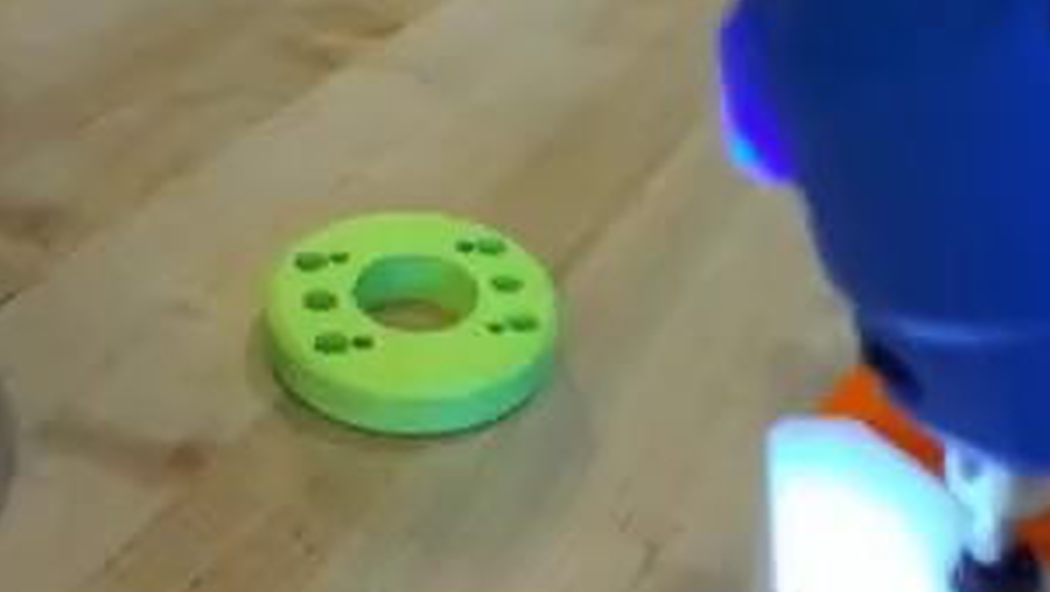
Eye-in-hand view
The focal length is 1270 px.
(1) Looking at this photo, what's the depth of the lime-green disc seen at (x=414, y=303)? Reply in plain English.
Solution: 41.3 centimetres from the camera.
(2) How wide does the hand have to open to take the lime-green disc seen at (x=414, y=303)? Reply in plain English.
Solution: It's about 8.4 centimetres across.
